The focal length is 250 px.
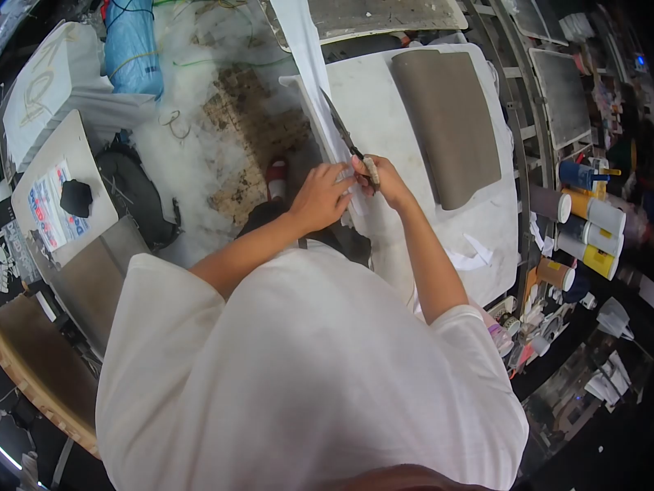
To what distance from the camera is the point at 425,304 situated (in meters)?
0.413

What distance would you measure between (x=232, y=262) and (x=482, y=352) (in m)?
0.399

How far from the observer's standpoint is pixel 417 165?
55.4cm

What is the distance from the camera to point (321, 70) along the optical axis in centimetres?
43.6

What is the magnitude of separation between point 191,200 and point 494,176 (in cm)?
135.8

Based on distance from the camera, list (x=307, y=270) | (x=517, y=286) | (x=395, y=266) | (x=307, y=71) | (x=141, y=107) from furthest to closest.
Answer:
(x=517, y=286) → (x=141, y=107) → (x=395, y=266) → (x=307, y=71) → (x=307, y=270)

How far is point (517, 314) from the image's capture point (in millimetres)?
867

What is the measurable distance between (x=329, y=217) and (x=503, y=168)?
1.851ft

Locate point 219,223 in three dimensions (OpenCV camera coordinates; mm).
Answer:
(-582, -119, 1287)

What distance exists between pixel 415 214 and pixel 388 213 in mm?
175

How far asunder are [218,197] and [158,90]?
69.0cm

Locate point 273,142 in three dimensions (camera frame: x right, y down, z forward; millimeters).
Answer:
(-271, -529, 1202)

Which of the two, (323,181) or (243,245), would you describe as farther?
(323,181)

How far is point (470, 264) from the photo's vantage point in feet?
2.246

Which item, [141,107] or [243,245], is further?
[141,107]

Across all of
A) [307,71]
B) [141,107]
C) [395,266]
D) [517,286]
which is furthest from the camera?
[517,286]

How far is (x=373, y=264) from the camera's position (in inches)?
24.61

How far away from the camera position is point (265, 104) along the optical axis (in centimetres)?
111.1

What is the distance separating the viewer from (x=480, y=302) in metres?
0.759

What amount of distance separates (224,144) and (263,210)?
0.479 metres

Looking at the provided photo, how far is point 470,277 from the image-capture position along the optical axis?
71.0 centimetres

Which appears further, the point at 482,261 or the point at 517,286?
the point at 517,286

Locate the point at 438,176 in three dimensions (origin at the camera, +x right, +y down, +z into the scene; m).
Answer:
(0.263, -0.160, 0.538)
